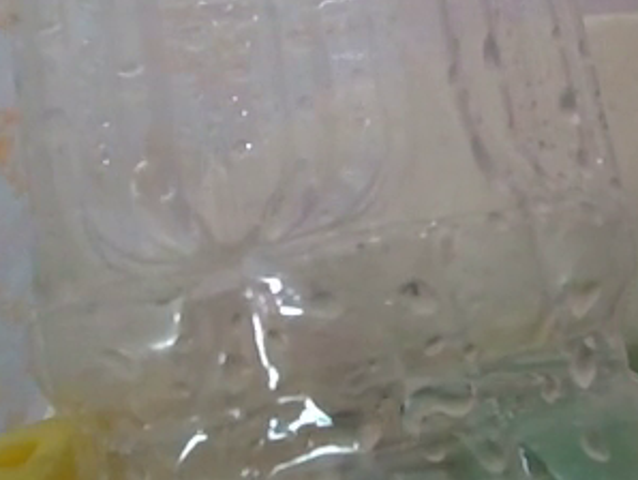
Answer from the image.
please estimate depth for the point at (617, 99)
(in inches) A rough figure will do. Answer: 12 in
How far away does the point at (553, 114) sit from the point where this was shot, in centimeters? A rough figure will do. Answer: 29 cm
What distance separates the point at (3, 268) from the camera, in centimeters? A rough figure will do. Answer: 56 cm
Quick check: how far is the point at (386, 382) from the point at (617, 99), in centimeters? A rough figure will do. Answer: 23 cm
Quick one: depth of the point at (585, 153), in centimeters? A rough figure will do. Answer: 30 cm
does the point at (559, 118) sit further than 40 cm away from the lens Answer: No
